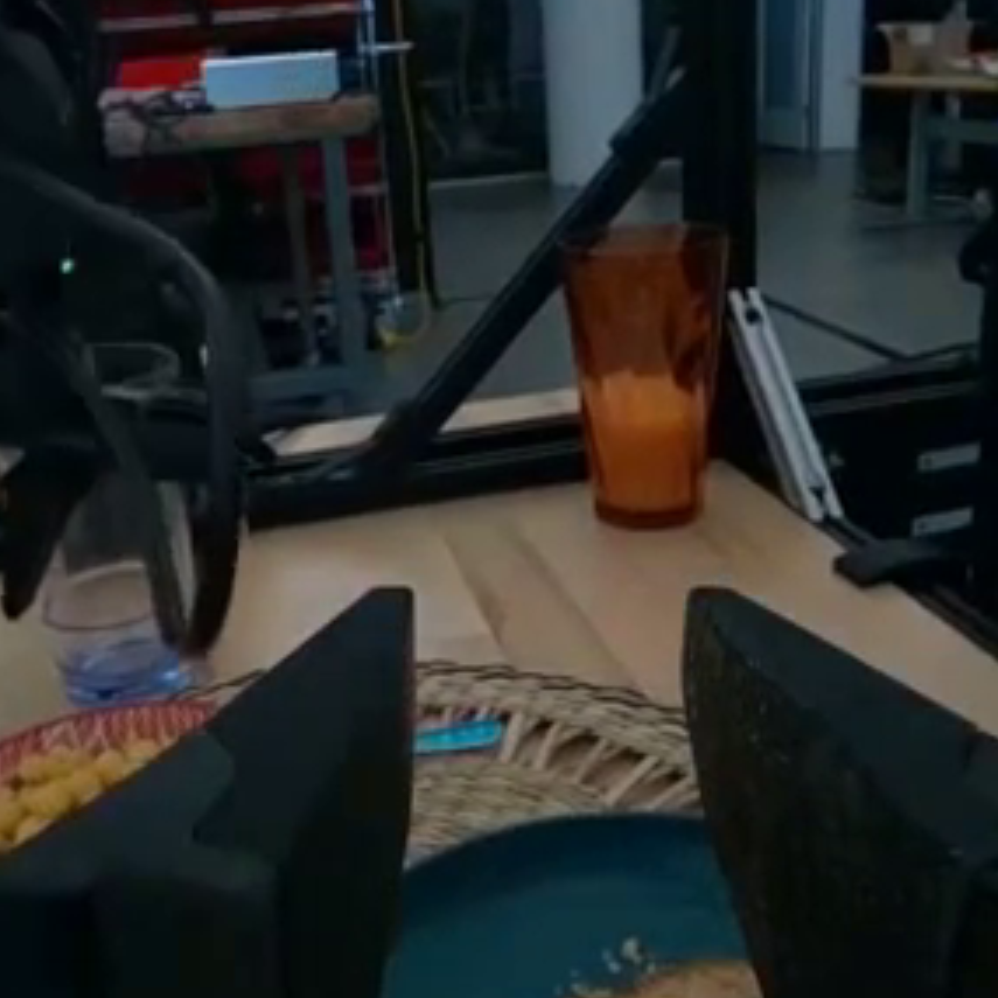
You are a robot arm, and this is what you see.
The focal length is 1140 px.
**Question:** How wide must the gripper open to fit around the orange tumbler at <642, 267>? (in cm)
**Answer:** 7.2 centimetres

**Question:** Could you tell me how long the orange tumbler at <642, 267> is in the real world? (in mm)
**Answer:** 169 millimetres

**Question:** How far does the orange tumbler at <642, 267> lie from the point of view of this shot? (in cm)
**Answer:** 59.3 centimetres

